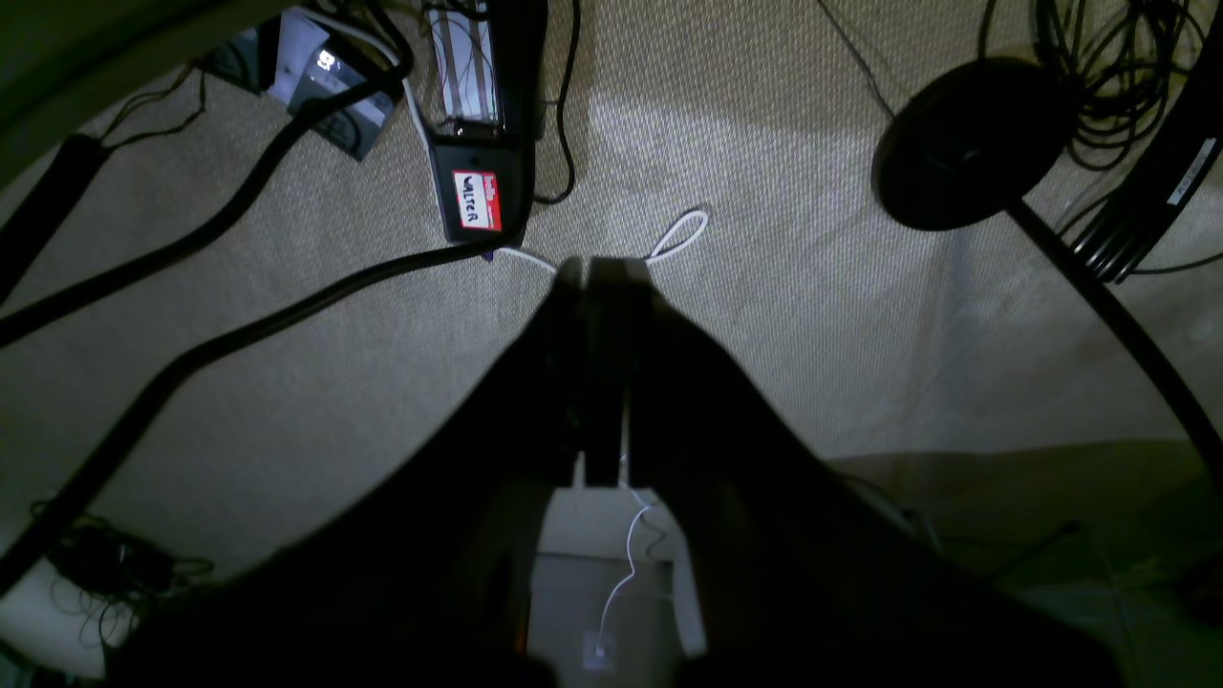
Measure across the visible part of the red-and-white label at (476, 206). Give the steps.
True span ≈ 5.9 cm
Edge pixels: (475, 171), (478, 229)
Apparent span = √((478 − 475)² + (229 − 171)²) = 58 px
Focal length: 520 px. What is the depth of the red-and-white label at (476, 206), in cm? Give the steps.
Depth = focal length × true span ÷ apparent span = 520 × 5.9 ÷ 58 = 52.9 cm
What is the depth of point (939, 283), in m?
0.633
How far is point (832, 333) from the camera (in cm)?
69.5
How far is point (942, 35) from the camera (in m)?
0.446
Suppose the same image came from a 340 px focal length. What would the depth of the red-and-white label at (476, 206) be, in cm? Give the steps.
Depth = focal length × true span ÷ apparent span = 340 × 5.9 ÷ 58 = 34.6 cm
